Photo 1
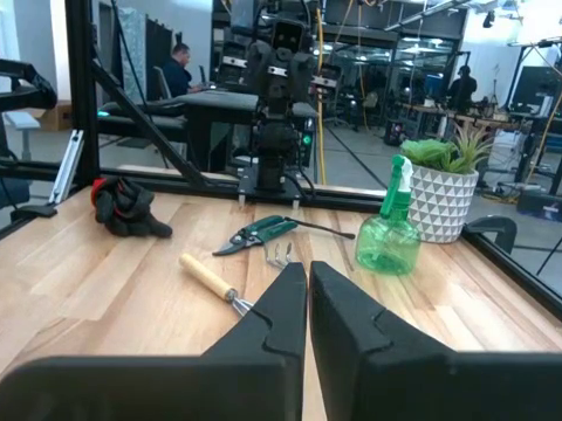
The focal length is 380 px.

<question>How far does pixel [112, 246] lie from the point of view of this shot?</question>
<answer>52 centimeters</answer>
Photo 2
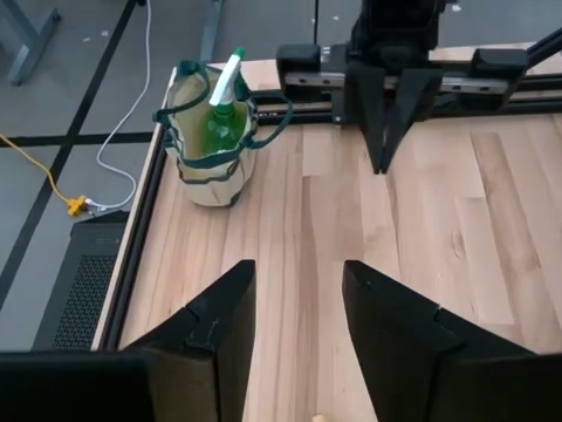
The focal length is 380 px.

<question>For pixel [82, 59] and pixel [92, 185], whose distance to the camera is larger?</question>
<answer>pixel [82, 59]</answer>
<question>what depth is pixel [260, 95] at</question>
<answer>72 centimeters</answer>
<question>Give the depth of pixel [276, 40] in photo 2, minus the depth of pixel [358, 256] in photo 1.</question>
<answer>165 centimeters</answer>
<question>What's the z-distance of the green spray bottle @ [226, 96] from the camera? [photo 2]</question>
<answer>55 centimeters</answer>
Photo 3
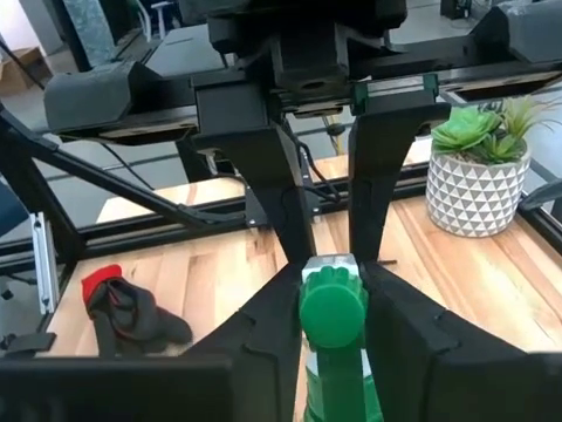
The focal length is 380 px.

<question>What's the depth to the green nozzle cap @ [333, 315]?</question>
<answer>8 centimeters</answer>
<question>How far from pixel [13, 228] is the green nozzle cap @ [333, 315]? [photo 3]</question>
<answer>181 centimeters</answer>
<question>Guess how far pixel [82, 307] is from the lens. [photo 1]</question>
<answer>38 centimeters</answer>
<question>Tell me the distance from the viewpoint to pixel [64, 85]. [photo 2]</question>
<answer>221 centimeters</answer>
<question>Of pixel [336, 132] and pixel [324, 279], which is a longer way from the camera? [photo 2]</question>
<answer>pixel [336, 132]</answer>
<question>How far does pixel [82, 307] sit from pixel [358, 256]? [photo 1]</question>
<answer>36 centimeters</answer>
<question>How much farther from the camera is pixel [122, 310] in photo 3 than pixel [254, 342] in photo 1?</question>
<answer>42 centimeters</answer>
